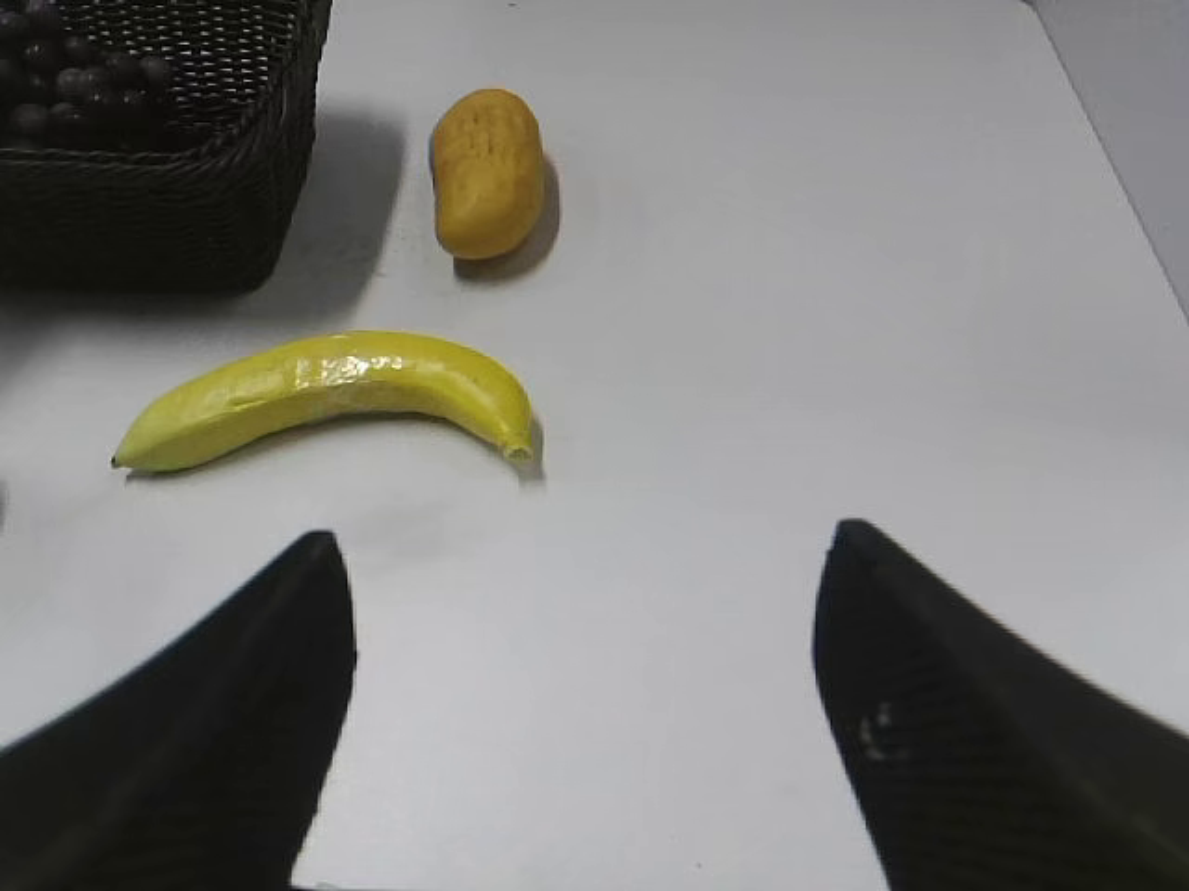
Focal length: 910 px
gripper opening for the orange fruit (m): 0.062
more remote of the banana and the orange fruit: orange fruit
